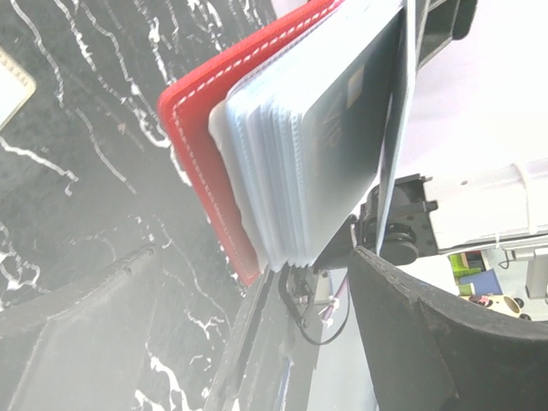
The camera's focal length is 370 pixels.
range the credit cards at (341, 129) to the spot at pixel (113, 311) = 3 in.
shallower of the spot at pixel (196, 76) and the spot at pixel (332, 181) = The spot at pixel (196, 76).
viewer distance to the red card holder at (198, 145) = 4 in.
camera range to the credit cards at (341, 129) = 4 in.
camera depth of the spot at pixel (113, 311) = 4 in.
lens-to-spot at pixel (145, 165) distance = 9 in.
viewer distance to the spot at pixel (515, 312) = 102 in.
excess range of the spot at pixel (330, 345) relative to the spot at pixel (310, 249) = 13 in.
